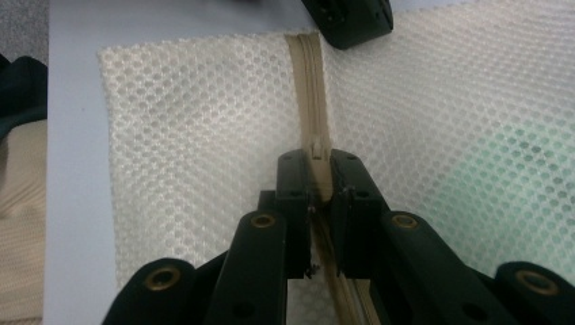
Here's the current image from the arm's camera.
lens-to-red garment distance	Not in this picture.
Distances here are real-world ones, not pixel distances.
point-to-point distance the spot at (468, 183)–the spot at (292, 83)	0.083m.
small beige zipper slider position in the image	(316, 146)
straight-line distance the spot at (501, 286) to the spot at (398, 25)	0.124m.
